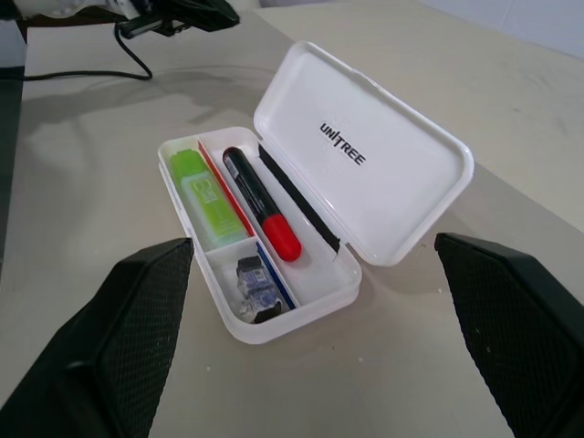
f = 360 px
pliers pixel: no pliers in this image
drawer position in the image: not in the image
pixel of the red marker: [261, 205]
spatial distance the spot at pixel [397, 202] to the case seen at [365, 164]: 4 cm
